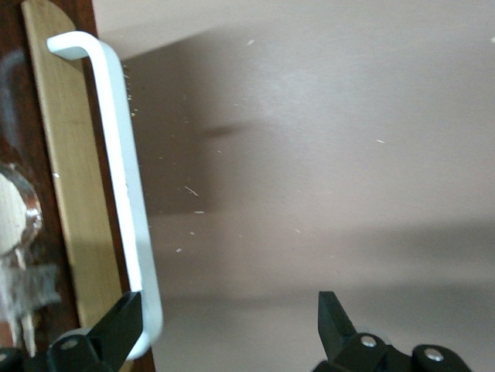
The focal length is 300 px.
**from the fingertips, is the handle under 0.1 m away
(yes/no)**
No.

